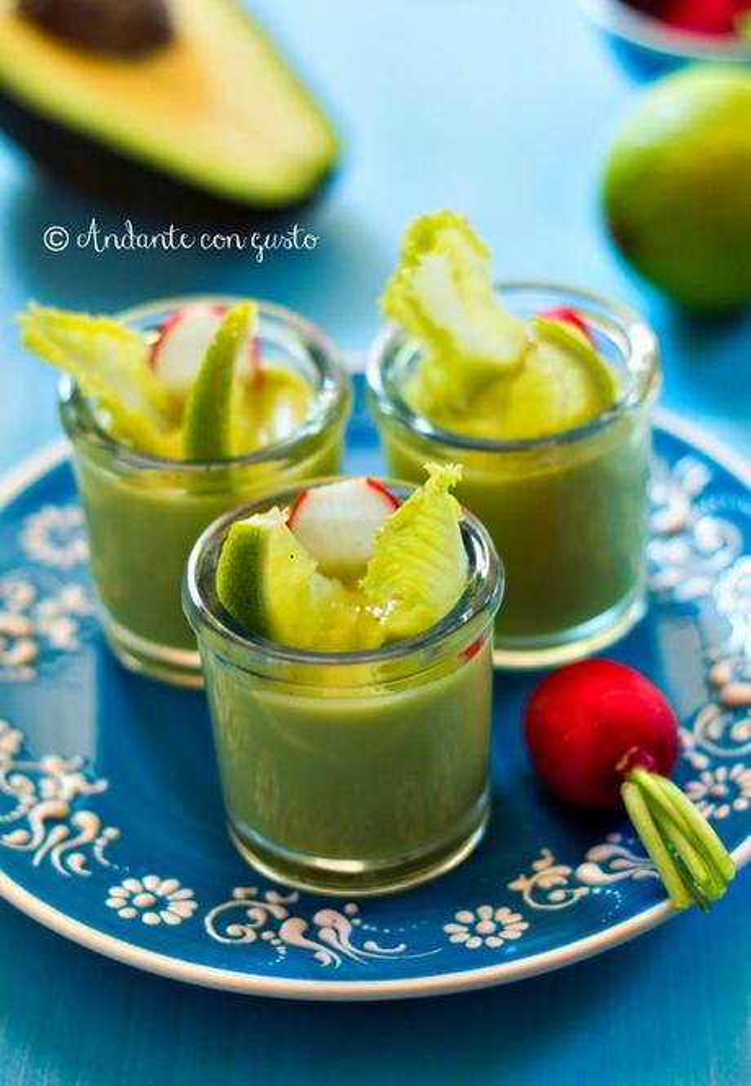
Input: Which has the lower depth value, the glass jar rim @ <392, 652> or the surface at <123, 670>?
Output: The glass jar rim @ <392, 652>
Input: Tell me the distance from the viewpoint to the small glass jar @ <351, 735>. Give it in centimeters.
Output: Roughly 46.5 centimeters
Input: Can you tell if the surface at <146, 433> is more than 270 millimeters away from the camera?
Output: Yep
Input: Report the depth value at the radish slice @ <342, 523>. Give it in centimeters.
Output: Roughly 47.5 centimeters
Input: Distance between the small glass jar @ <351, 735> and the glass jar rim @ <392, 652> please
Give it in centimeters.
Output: Roughly 1.9 centimeters
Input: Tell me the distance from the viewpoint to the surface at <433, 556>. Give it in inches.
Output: Roughly 18.2 inches
